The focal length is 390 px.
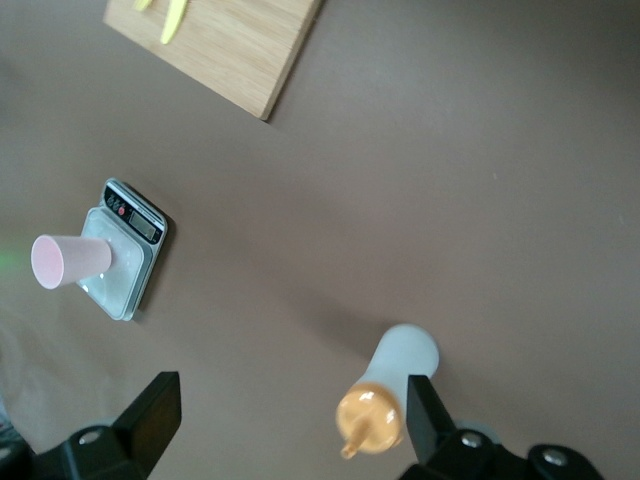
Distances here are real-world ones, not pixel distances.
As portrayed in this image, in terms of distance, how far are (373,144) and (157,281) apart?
1.356 feet

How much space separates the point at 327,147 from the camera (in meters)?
0.474

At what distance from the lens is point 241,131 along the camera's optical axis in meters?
0.525

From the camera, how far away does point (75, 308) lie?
732 millimetres

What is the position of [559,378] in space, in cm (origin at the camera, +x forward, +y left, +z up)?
(39.3, -24.3, -14.0)

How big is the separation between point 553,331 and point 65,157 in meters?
0.801

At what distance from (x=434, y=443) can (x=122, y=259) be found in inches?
23.67

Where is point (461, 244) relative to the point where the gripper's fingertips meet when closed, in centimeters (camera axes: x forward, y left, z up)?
(25.6, -16.2, 5.7)

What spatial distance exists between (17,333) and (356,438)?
34.00 inches

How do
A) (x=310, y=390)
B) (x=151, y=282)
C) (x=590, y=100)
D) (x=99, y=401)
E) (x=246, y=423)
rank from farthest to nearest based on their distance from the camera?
1. (x=99, y=401)
2. (x=151, y=282)
3. (x=246, y=423)
4. (x=310, y=390)
5. (x=590, y=100)

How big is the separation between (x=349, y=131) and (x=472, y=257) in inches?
7.94

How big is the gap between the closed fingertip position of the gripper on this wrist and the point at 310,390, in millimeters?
388

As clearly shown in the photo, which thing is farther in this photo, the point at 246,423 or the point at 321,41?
the point at 246,423

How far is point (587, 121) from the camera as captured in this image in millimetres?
359

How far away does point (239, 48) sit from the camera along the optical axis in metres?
0.493

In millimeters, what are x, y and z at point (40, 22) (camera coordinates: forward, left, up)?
(681, 499, 388)

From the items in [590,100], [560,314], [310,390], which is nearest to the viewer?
[590,100]

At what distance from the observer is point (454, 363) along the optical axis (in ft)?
1.436

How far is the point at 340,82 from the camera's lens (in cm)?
45.8

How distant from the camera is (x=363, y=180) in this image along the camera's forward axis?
45.9cm

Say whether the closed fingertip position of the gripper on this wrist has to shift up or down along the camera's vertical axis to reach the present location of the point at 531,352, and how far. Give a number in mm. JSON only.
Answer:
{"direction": "down", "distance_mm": 56}

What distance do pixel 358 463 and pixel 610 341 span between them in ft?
1.088

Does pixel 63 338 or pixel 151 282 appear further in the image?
pixel 63 338

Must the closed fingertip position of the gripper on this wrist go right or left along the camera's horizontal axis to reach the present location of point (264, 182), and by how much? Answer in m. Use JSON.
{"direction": "left", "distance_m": 0.067}

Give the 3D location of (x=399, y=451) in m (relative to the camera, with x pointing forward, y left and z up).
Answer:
(0.480, -0.096, -0.262)

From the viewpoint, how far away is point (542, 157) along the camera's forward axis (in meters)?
0.378

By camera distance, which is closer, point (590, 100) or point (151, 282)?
point (590, 100)
